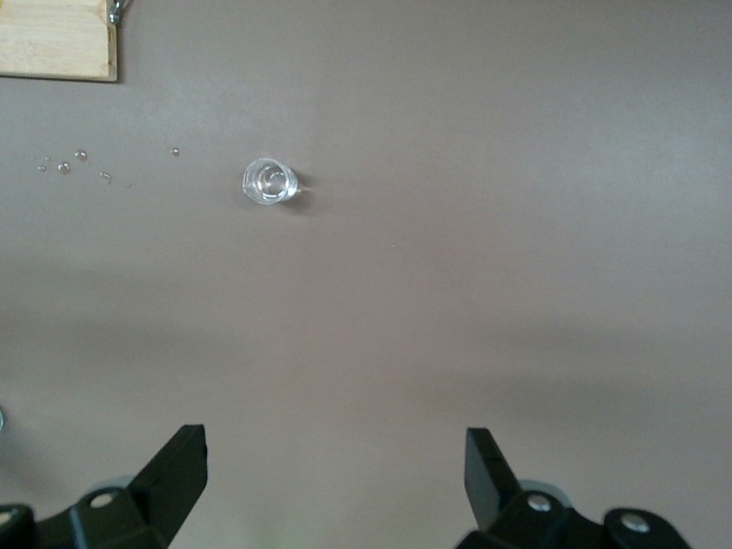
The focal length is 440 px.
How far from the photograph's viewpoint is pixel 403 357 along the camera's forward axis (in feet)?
1.820

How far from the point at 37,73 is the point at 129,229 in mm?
198

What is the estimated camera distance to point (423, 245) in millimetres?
529

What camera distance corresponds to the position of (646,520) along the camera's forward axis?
0.312 feet

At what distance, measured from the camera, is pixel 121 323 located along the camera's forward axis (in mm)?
568

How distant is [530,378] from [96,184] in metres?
0.586

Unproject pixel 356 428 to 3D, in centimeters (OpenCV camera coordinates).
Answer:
(-1.7, 19.8, 57.6)

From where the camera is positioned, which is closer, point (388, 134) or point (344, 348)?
point (388, 134)

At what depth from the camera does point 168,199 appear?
21.12 inches

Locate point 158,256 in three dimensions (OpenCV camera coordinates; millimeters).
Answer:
(-263, -25, 550)

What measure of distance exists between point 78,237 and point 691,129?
2.414ft

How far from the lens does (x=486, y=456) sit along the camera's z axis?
12.8cm

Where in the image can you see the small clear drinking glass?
[271,182]

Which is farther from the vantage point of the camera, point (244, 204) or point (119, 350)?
point (119, 350)

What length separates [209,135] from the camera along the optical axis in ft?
1.708

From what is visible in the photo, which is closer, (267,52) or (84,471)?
(267,52)

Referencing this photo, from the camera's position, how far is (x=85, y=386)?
1.922ft

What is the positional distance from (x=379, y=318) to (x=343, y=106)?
253 mm
